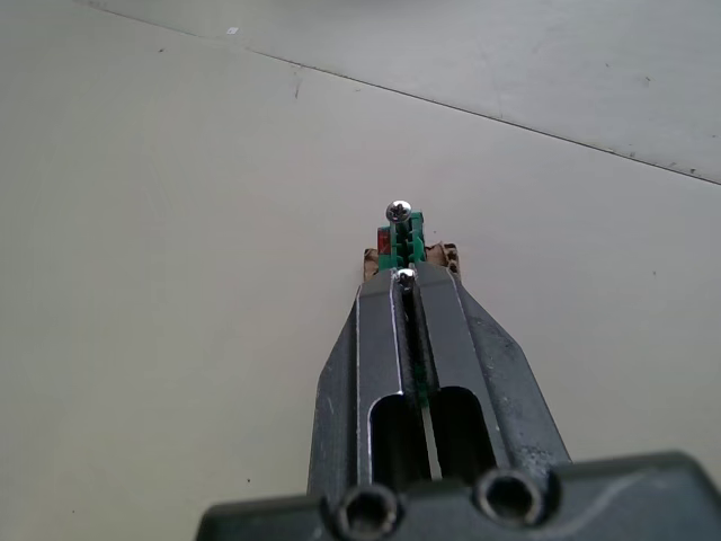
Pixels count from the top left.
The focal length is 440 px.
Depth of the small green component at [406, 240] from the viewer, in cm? approximately 11.0 cm
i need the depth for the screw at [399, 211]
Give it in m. approximately 0.112 m
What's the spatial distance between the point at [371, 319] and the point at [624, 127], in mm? approximately 120 mm
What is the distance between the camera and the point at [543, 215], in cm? approximately 12.9 cm
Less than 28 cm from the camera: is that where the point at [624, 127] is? yep
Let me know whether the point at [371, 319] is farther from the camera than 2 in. yep
